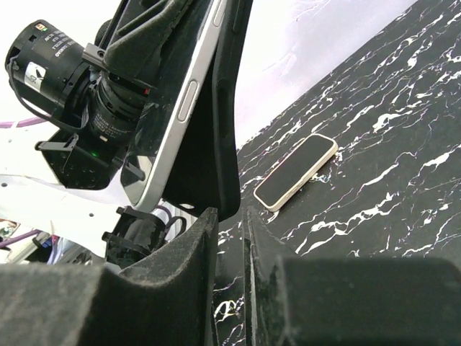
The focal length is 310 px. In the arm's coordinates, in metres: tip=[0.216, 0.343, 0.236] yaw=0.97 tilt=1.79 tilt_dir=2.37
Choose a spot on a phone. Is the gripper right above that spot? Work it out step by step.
Phone: pixel (315, 151)
Spot straight below the gripper: (229, 213)
Offset right in the image ≈ 0.009 m
Offset up in the image ≈ 0.330 m
Image right, in the arm's axes = (cos(yaw), sin(yaw)) = (cos(0.97), sin(0.97)) = (0.565, 0.825)
Image up, in the arm's axes = (-sin(yaw), cos(yaw)) = (-0.825, 0.565)
Move = offset right × image right + offset up × image up = 0.009 × (0.565, 0.825) + 0.330 × (-0.825, 0.565) = (-0.267, 0.194) m
Goal = tip + move = (0.216, 0.343) + (-0.267, 0.194) = (-0.051, 0.537) m
Length of the move = √((-0.267)² + 0.194²) = 0.330 m
Lined up (within 0.02 m)? 0.330 ≥ 0.02, so no
